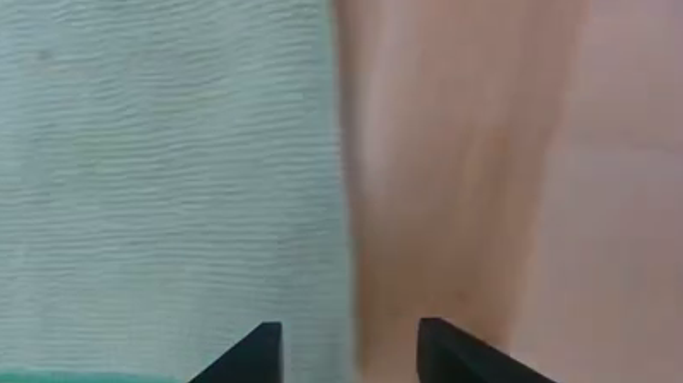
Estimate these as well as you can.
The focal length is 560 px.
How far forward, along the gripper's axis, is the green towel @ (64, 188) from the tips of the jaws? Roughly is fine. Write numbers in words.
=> Six centimetres.
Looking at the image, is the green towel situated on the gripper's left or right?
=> Left.
